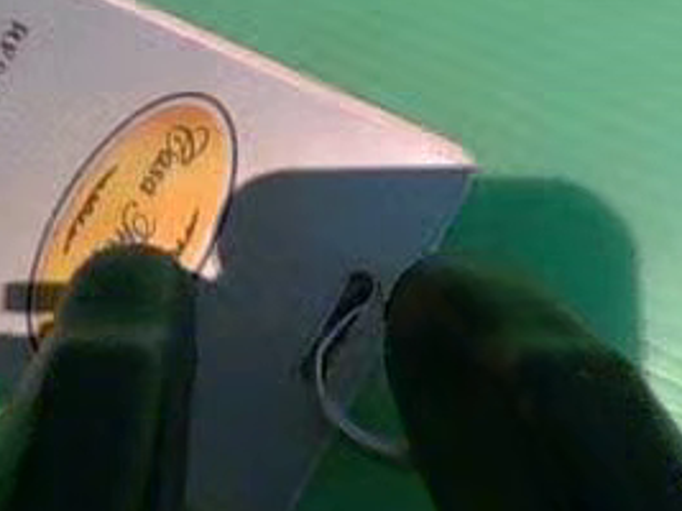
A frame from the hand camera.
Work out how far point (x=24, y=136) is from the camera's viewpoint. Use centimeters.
Maybe 12.8 centimeters.
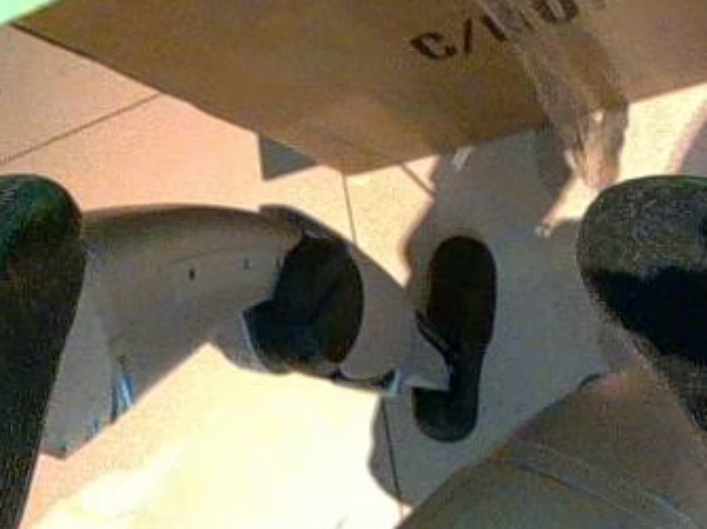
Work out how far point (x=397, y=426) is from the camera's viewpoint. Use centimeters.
Maybe 80.1 centimeters.
